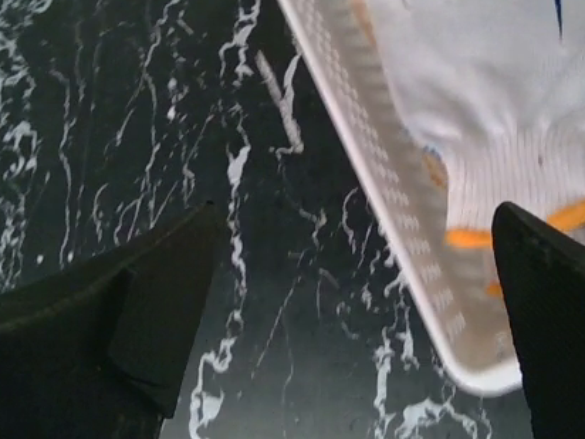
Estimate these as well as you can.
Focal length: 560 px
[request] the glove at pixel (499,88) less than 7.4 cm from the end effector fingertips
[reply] no
